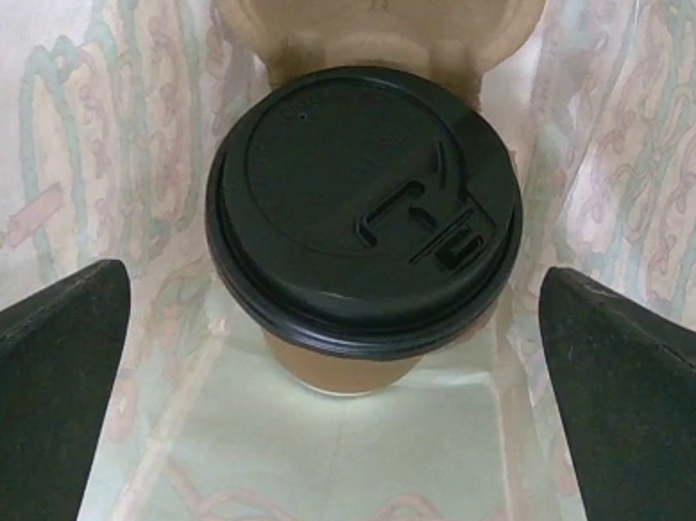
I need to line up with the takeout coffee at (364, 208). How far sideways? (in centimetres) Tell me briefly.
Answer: 0.8cm right to line up with the takeout coffee at (364, 208).
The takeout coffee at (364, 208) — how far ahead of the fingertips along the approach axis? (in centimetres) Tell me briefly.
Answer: About 2.9cm.
